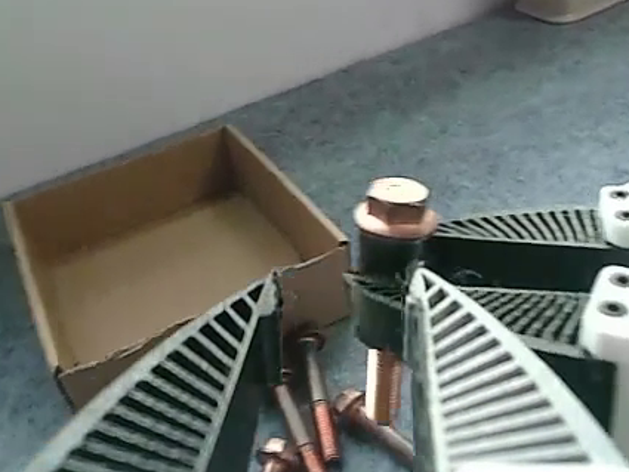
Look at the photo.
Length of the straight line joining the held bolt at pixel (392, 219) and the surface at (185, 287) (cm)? Just about 25.9 centimetres.
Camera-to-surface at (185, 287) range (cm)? I'd say 40.0 centimetres.
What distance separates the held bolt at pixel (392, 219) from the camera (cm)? 16.2 centimetres, roughly.
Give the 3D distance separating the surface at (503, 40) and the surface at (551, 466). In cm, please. approx 59.7 centimetres
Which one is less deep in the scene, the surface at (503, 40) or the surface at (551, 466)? Pretty sure it's the surface at (551, 466).
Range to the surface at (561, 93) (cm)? It's 53.0 centimetres away.
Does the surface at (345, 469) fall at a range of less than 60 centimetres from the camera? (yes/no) Yes.
